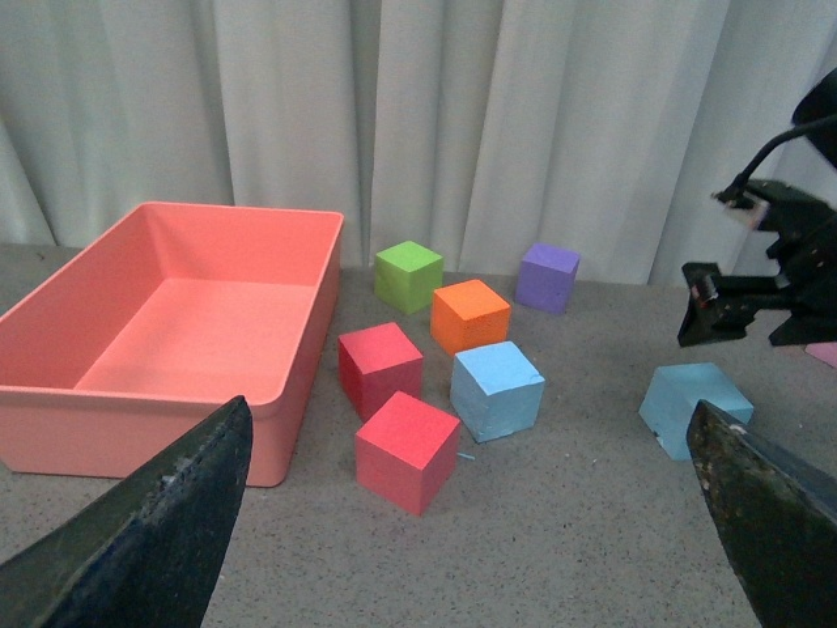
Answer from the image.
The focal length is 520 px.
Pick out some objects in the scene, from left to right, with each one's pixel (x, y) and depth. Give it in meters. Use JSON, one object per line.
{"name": "pink plastic bin", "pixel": [175, 312], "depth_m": 0.609}
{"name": "pink object", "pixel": [375, 363], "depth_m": 0.460}
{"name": "pink object", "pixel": [406, 452], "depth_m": 0.379}
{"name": "green cube", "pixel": [408, 274], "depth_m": 0.607}
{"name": "orange cube", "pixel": [468, 314], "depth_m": 0.535}
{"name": "white curtain", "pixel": [476, 132], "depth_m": 0.648}
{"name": "light blue cube", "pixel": [496, 393], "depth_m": 0.437}
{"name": "purple cube", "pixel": [547, 272], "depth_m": 0.635}
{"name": "light blue cube", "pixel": [670, 402], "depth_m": 0.465}

